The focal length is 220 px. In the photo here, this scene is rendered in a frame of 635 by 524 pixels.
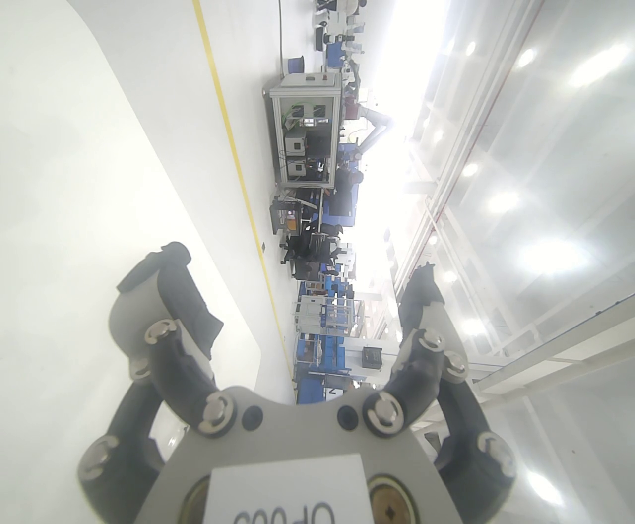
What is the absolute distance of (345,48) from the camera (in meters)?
4.607

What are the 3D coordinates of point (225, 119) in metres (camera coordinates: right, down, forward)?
(-0.668, -1.177, 1.847)

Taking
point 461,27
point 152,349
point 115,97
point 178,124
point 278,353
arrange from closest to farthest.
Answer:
point 152,349
point 115,97
point 178,124
point 278,353
point 461,27

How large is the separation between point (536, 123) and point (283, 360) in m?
7.296

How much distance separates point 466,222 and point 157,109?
24.298 feet

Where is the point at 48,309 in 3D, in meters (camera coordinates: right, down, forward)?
(-0.239, 0.046, 0.205)

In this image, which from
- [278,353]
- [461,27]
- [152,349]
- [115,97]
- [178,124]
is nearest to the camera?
[152,349]

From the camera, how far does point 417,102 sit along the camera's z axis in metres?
6.092

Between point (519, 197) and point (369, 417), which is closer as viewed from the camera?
point (369, 417)

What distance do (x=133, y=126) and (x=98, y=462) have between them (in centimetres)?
35.5

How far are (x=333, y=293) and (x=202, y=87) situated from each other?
5.891m

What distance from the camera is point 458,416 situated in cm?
6.9

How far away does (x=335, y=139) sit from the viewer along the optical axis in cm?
300.2

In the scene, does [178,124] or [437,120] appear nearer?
[178,124]

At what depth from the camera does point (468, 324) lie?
5.942 m

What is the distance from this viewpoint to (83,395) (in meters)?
0.240

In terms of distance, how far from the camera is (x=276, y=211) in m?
3.253

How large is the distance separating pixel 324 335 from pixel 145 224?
6510 mm

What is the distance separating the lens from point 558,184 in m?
4.195

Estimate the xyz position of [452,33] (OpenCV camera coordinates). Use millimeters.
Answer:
(3652, -5630, 5489)

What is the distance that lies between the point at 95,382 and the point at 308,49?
6251 mm

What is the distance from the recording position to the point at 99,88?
0.238m

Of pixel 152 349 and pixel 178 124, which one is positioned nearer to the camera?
pixel 152 349
